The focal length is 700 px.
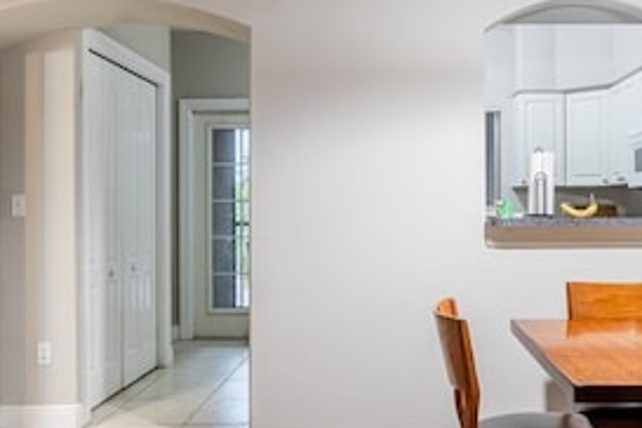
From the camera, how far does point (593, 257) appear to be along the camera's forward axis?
3.15m

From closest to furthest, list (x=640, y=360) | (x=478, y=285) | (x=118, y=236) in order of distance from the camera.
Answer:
(x=640, y=360), (x=478, y=285), (x=118, y=236)

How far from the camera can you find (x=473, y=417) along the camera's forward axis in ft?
6.07

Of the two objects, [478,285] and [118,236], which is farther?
[118,236]

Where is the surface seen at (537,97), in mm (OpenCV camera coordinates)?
(1106, -588, 3445)

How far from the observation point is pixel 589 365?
1.72 metres

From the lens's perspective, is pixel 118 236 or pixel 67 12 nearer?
pixel 67 12

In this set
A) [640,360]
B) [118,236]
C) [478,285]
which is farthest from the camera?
[118,236]

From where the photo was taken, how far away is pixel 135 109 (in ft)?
16.0

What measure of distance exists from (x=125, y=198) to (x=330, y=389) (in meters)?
2.17

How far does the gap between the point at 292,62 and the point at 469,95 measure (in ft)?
2.73

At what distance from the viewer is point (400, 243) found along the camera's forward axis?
3.21m

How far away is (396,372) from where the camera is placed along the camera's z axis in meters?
3.21

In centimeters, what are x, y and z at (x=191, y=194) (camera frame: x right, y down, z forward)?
(-122, -19, 688)

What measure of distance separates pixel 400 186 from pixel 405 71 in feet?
1.75

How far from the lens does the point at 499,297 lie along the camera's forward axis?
3.17m

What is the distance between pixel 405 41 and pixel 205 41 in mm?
3920

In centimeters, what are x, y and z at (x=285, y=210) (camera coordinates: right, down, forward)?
(-15, -1, 326)

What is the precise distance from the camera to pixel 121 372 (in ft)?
15.2

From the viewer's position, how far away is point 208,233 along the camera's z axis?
6.89 metres

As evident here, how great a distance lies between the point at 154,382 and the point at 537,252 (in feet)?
9.79

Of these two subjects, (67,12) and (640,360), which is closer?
(640,360)

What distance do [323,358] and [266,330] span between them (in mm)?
292
